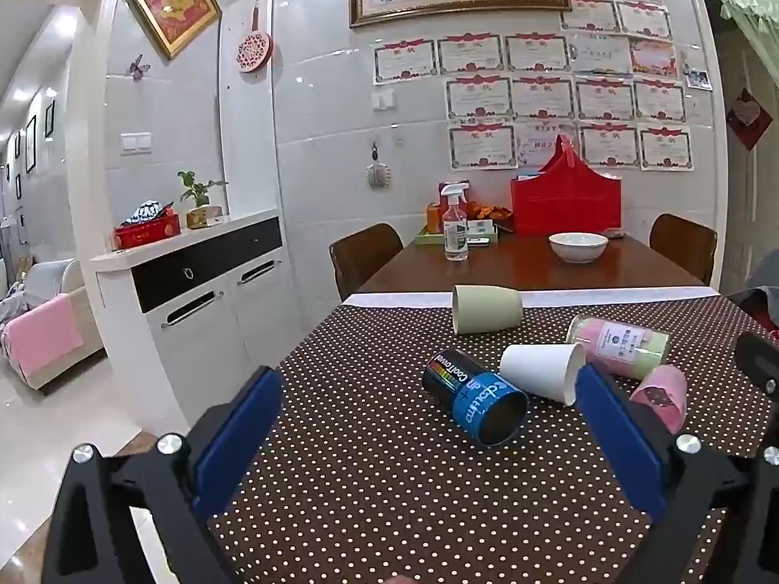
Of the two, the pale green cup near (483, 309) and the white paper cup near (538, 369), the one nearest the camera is the white paper cup.
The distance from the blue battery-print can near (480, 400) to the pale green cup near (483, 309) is 24.3 centimeters.
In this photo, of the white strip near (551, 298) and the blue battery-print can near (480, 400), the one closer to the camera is the blue battery-print can.
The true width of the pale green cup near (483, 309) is 7.3 centimeters.
